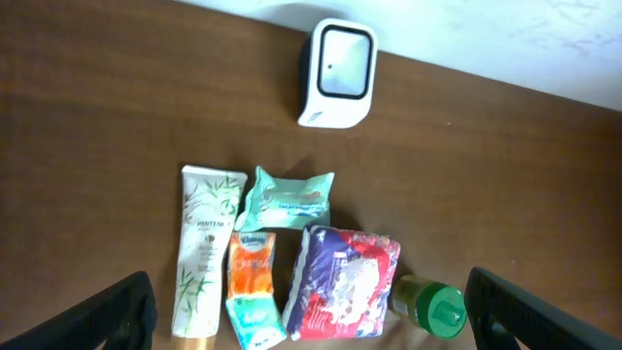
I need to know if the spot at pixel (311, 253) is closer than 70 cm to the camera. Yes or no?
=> Yes
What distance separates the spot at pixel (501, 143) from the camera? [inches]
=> 23.3 in
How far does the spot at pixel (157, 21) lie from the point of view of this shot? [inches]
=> 15.5 in
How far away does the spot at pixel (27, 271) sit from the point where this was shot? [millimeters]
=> 324 mm
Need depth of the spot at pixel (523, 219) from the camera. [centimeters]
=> 59.2 cm
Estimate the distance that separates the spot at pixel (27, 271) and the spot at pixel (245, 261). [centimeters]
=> 22.2 cm
